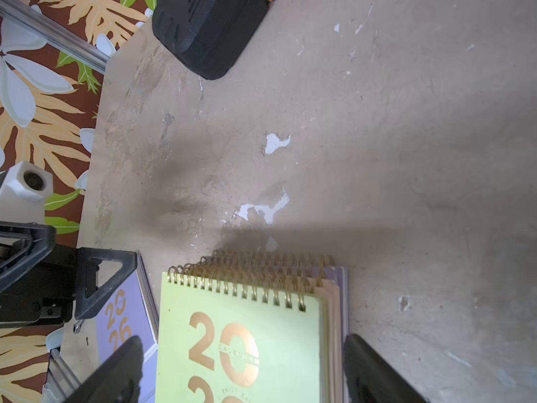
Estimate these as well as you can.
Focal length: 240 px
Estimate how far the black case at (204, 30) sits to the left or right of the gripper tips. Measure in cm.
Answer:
Left 4.3 centimeters.
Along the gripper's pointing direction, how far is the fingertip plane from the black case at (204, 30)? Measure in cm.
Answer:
25.1 centimeters.
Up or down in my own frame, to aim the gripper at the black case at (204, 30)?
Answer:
Up.
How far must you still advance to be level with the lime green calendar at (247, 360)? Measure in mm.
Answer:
35 millimeters.
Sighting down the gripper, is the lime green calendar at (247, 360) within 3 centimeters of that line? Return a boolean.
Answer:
False
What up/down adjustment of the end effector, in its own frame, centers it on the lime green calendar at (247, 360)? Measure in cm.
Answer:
Down 5.9 centimeters.
